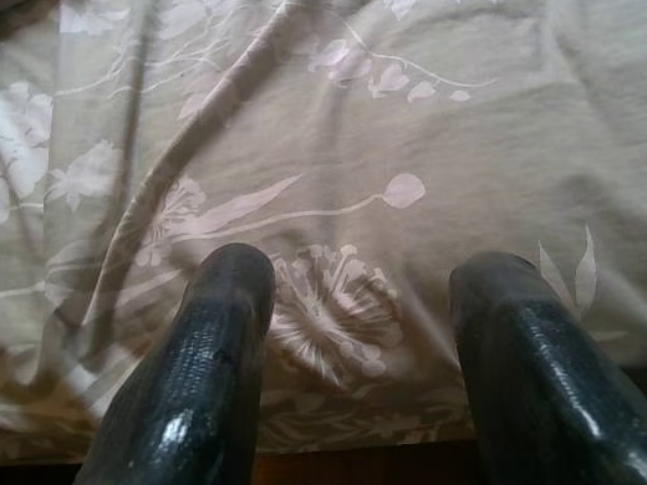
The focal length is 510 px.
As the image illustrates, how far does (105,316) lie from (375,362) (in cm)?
15.3

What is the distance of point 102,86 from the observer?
1.087ft

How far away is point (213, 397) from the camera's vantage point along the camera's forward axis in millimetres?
58

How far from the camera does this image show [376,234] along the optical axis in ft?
0.868

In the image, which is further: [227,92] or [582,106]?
[227,92]

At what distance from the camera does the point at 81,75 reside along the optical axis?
340 millimetres

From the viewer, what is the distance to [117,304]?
279mm

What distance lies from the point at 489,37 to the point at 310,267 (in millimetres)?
175

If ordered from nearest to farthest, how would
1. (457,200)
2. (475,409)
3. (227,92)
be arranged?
(475,409)
(457,200)
(227,92)

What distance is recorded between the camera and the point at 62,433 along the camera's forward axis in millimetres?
287

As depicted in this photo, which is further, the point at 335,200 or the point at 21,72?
the point at 21,72

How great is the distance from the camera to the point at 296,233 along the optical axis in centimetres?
27.2

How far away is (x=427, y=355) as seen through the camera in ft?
0.850

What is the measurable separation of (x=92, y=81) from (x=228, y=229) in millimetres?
155

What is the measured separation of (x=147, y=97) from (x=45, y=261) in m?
0.121

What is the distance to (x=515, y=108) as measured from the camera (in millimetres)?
274

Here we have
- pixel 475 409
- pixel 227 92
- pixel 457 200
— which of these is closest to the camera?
pixel 475 409

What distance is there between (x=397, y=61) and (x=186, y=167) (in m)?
0.143

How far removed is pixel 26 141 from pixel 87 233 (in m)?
0.093

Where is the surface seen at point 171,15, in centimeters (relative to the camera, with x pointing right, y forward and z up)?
(-10.8, 35.0, 16.0)

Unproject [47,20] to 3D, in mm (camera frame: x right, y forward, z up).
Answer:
(-207, 371, 166)

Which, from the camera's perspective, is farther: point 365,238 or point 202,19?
point 202,19

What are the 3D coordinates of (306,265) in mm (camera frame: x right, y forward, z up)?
(-9, 267, -12)
